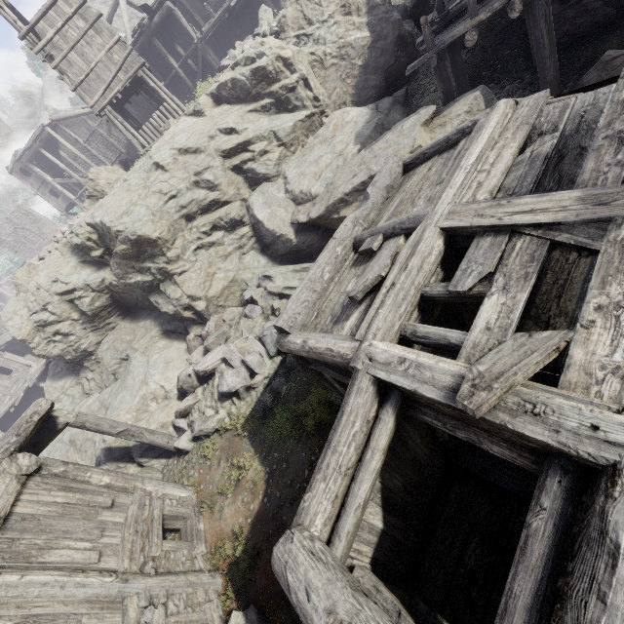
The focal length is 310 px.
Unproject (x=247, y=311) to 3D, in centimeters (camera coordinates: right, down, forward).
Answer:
(-229, -2, 1103)

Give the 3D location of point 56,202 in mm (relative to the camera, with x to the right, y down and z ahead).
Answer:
(-28044, -12019, 34188)

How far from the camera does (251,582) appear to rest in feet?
21.6

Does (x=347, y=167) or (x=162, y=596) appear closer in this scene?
(x=162, y=596)

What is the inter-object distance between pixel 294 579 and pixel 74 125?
43624mm

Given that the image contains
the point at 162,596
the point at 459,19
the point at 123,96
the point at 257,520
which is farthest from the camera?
the point at 123,96

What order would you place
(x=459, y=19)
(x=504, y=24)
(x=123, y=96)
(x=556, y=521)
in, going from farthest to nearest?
(x=123, y=96), (x=504, y=24), (x=459, y=19), (x=556, y=521)

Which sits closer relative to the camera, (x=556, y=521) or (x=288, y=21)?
(x=556, y=521)

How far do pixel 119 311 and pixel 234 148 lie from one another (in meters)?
9.17

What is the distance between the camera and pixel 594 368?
2289mm

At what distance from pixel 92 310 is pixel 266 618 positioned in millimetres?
13190

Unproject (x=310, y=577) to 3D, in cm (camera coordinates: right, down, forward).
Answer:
(-1, 232, 272)

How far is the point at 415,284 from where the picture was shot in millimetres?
3850

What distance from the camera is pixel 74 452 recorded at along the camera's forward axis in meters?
13.6

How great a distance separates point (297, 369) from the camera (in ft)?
30.1

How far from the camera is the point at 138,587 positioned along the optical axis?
584cm

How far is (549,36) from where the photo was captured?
7.75 m

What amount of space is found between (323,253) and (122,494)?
23.9 ft

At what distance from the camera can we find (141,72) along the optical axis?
16453mm

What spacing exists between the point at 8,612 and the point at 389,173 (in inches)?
375

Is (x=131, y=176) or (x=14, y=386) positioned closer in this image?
(x=131, y=176)

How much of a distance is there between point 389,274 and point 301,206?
8349mm

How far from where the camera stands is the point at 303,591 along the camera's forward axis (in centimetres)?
268
